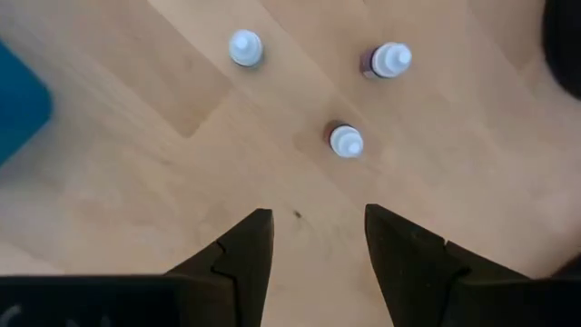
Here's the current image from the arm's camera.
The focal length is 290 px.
If the bottle @ (386, 60) were slid sideways to the farther side edge of the photo, which edge would it reach, left or right?
left
If you extend the line from the bottle @ (386, 60) through the white cap @ (245, 42) beyond the white cap @ (245, 42), does it keep heading left or right horizontally?
left
